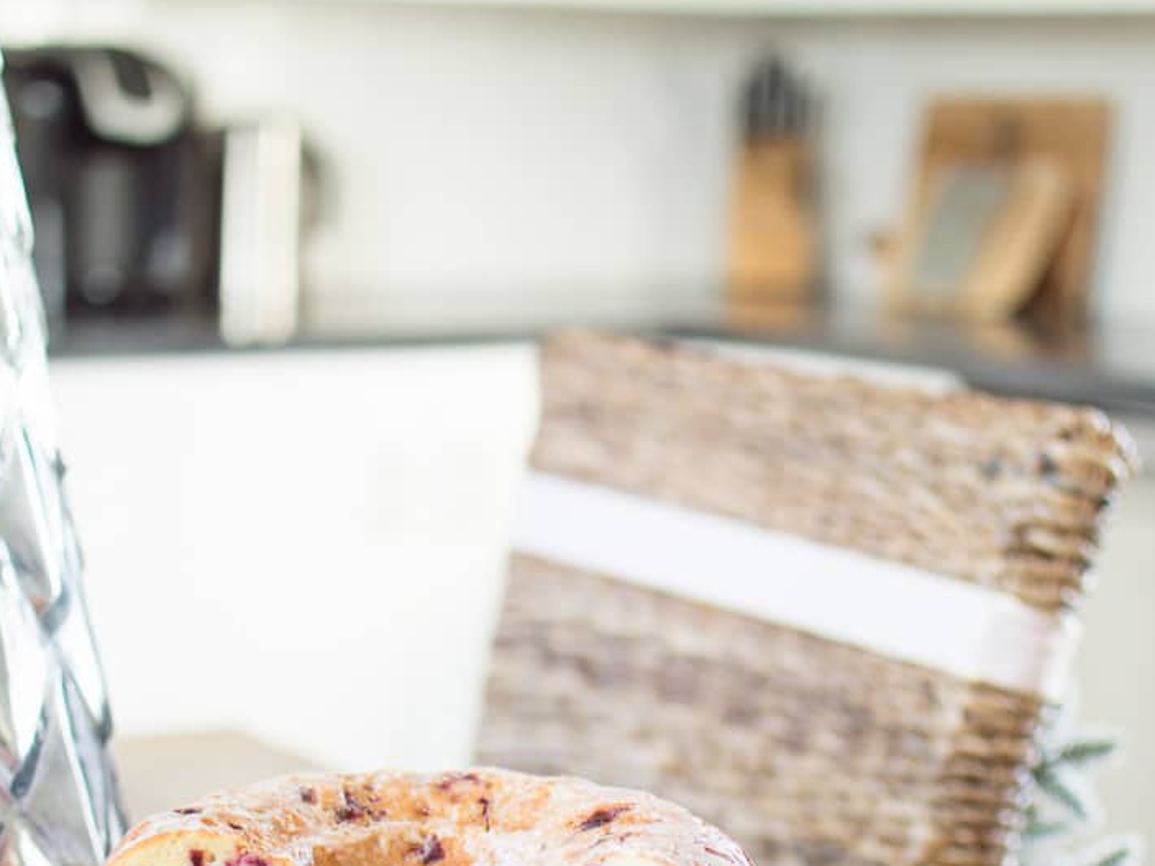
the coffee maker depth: 4.11 m.
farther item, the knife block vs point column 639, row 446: The knife block.
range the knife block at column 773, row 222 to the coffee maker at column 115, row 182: 1.16 m.
